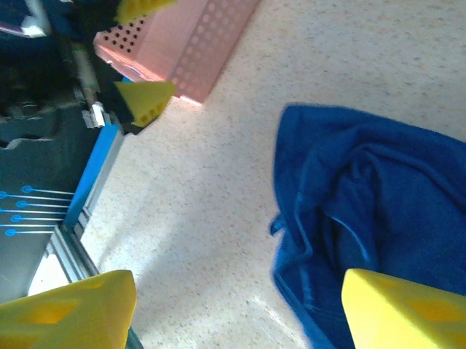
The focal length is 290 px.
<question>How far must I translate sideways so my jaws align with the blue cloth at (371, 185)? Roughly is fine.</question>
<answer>13 centimeters to the right</answer>
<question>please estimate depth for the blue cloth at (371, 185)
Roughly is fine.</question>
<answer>Around 27 centimeters</answer>
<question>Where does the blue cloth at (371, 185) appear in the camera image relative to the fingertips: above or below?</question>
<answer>Above</answer>
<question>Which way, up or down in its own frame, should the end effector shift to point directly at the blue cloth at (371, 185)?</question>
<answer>Down</answer>
